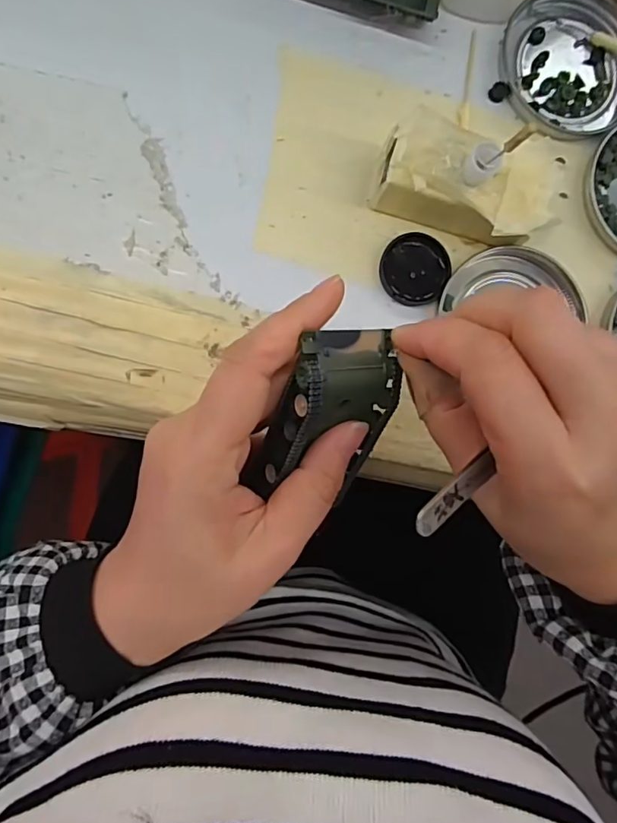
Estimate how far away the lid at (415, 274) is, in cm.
27.2
